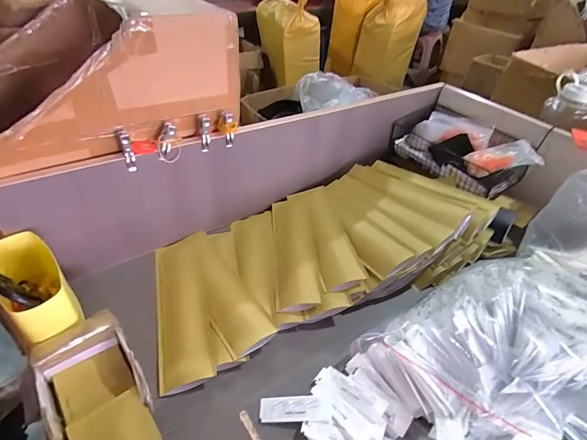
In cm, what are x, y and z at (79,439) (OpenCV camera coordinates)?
(-24.1, 24.8, 40.0)

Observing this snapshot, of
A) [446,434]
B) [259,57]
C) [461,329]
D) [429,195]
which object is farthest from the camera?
[259,57]

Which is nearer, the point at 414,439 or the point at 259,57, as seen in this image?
the point at 414,439

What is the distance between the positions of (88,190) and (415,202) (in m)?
0.567

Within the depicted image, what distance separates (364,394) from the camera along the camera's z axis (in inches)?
18.60

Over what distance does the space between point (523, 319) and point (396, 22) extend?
226.1 cm

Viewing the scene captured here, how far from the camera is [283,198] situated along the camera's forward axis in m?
0.777

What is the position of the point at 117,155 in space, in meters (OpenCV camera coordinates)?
(-0.268, -0.098, 0.538)

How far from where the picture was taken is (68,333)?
1.510 ft

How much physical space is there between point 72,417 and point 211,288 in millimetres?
242

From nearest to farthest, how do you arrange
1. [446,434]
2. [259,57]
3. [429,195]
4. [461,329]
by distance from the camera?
[446,434] → [461,329] → [429,195] → [259,57]

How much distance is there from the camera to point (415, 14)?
2209 mm

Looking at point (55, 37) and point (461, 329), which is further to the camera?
point (55, 37)

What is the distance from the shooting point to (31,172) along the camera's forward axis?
48.9 centimetres

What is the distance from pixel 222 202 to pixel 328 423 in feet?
1.334

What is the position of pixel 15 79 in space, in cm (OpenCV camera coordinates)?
(-56.3, -28.4, 71.8)

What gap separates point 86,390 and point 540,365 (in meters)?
0.568

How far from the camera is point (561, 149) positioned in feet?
2.433

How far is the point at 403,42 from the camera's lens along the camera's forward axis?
2.386m

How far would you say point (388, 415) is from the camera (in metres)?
0.456

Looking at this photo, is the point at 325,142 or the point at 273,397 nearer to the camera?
the point at 273,397

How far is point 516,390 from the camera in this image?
42.8 cm

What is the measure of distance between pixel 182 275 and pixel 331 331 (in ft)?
0.877
